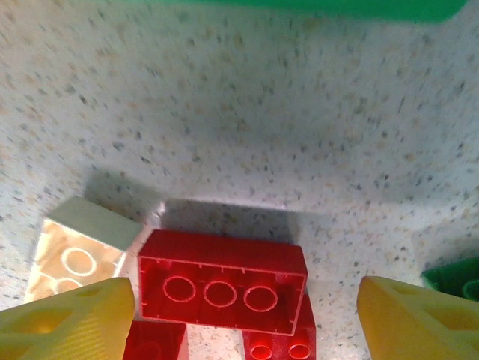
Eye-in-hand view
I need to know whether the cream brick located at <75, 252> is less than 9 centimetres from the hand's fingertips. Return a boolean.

True

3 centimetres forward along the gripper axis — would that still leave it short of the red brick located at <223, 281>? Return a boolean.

False

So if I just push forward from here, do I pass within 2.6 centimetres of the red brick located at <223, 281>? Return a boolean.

True

